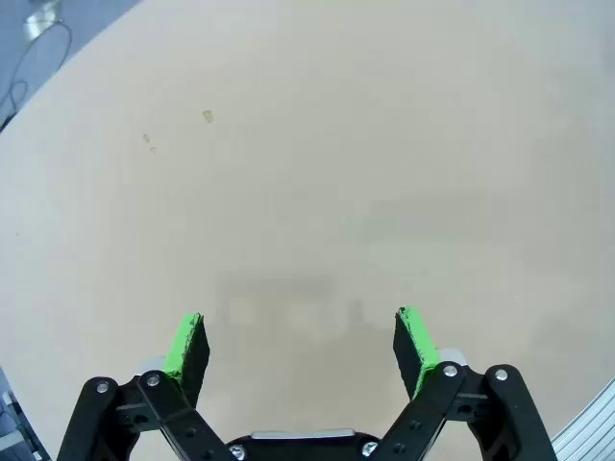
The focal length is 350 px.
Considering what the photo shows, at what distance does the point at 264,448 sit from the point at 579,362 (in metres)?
0.296

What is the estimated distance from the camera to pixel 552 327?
23.6 centimetres

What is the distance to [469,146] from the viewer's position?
0.255 metres

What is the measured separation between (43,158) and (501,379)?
1.378ft

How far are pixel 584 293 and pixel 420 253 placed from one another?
0.530 ft

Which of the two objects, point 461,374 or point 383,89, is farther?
point 383,89

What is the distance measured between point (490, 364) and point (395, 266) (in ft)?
0.366

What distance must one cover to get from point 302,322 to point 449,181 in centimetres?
15.7

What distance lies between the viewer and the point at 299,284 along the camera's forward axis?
10.07 inches

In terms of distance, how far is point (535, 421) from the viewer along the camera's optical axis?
0.073 metres

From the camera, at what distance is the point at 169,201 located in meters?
0.270

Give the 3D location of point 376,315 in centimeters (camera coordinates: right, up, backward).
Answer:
(4.6, -5.0, -24.9)

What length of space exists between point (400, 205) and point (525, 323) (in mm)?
141

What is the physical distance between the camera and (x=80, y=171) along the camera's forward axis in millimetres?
278

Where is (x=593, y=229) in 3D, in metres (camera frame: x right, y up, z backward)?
(0.251, 0.017, -0.240)

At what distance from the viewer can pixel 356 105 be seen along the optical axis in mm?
264

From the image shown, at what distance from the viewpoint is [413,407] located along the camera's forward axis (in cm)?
8.4

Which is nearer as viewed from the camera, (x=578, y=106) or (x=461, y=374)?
(x=461, y=374)

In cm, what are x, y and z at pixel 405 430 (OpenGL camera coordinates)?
(2.3, -4.6, -7.6)

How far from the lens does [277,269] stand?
10.17 inches

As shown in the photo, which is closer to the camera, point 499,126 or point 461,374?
point 461,374
